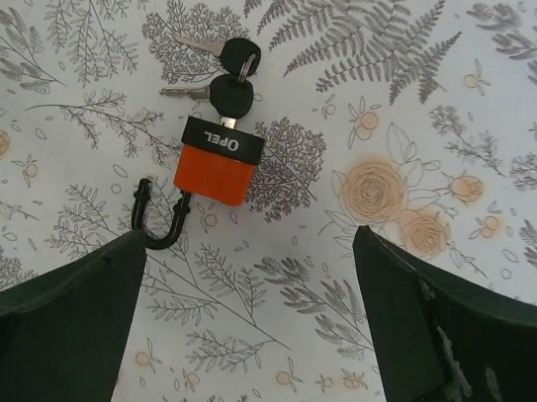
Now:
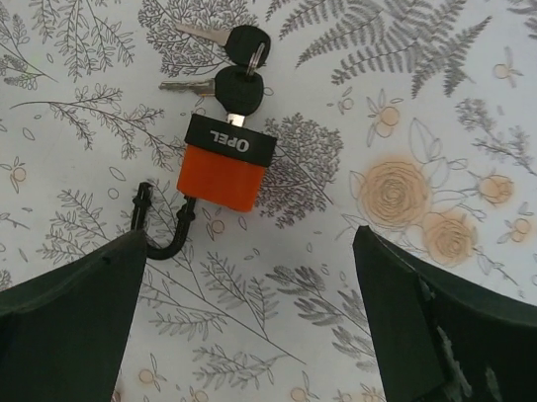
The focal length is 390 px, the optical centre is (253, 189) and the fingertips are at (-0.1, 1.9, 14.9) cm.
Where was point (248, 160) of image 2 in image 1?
[239, 158]
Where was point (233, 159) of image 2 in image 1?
[225, 157]
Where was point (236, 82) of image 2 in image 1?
[229, 88]
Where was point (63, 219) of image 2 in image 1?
[70, 212]
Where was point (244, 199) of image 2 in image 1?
[235, 194]
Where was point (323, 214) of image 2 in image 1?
[308, 210]
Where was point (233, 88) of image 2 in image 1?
[226, 94]
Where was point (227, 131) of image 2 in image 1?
[220, 132]
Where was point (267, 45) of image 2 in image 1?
[257, 56]
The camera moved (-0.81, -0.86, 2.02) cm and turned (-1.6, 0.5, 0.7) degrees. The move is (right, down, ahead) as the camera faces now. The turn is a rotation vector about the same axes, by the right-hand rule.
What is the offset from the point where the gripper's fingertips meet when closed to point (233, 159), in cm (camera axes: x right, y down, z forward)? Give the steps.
Same point in image 1: (225, 157)
Lens distortion: small
With the camera's turn undone = (225, 157) rotated by (1.6, -0.5, -0.7) degrees = (221, 146)
Parallax in y = 146 - 159 = -13 px
Pixels from centre = 146 - 189 = -43 px
Depth = (focal length · move down - pixels from centre · move ahead) / parallax = (390 · (-0.86) - (-43) · 2.02) / (-13) = (-335.4 - (-86.86)) / (-13) = -248.54 / (-13) = 19.1 cm
Right of the camera = (x - centre x) · depth / focal length = (233 - 253) · 19.1 / 390 = -1.0 cm
Down from the camera = (y - centre y) · depth / focal length = (159 - 189) · 19.1 / 390 = -1.5 cm
From the fingertips = (right, down, depth) - fingertips = (-1.0, -1.5, 19.1) - (-0.1, 1.9, 14.9) = (-0.9, -3.4, 4.2) cm
Would the fingertips close on that exact spot? no
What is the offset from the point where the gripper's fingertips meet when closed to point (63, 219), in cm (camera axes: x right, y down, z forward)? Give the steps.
Same point in image 1: (70, 212)
Lens distortion: small
With the camera's turn undone = (70, 212) rotated by (1.6, -0.5, -0.7) degrees = (66, 203)
Parallax in y = 203 - 219 = -16 px
Pixels from centre = 203 - 189 = 14 px
Depth = (focal length · move down - pixels from centre · move ahead) / parallax = (390 · (-0.86) - 14 · 2.02) / (-16) = (-335.4 - 28.28) / (-16) = -363.68 / (-16) = 22.7 cm
Right of the camera = (x - centre x) · depth / focal length = (63 - 253) · 22.7 / 390 = -11.1 cm
Down from the camera = (y - centre y) · depth / focal length = (219 - 189) · 22.7 / 390 = 1.7 cm
From the fingertips = (right, down, depth) - fingertips = (-11.1, 1.7, 22.7) - (-0.1, 1.9, 14.9) = (-11.0, -0.2, 7.8) cm
Would the fingertips close on that exact spot? no
